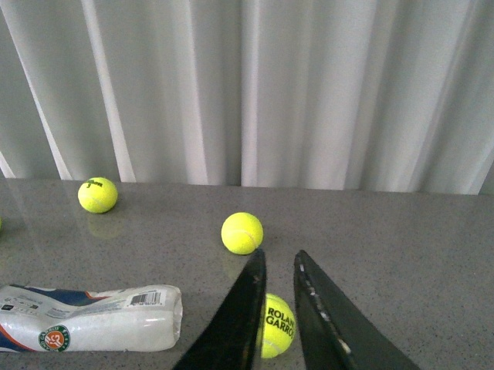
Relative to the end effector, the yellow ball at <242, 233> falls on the left.
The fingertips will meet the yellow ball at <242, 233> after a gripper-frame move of 1.6 cm to the left, 22.4 cm down and 29.6 cm forward.
